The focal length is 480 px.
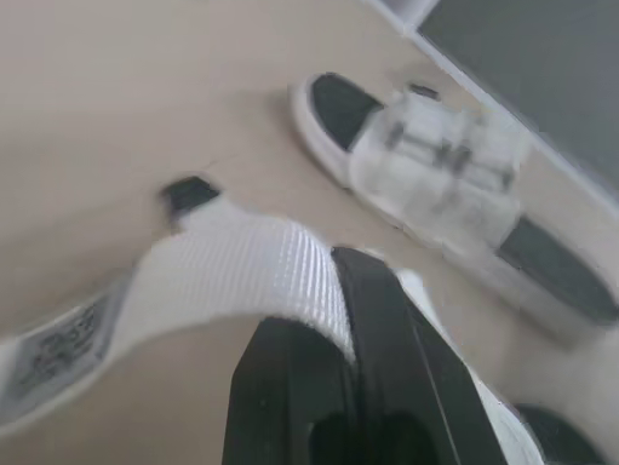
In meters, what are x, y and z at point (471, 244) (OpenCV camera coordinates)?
(0.095, 0.006, 0.283)

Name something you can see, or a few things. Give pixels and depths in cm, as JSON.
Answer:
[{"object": "small label", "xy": [57, 351], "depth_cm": 10.2}]

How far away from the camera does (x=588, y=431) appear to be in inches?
9.76

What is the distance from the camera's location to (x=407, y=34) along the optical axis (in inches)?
26.07

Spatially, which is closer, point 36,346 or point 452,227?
point 36,346

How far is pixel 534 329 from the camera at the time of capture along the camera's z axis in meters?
0.291

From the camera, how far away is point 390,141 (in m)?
0.264

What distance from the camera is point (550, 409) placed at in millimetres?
238

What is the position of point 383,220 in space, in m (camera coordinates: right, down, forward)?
(0.043, -0.007, 0.283)

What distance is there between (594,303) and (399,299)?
0.289 m

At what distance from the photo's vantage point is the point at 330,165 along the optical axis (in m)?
0.272

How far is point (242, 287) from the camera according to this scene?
6.6 cm

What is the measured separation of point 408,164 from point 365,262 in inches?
7.73

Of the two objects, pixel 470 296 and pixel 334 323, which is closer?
pixel 334 323

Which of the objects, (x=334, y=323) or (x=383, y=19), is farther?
(x=383, y=19)

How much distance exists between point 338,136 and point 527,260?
0.137 meters

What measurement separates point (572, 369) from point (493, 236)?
0.091 metres

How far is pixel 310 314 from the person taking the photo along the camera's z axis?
6.3 cm
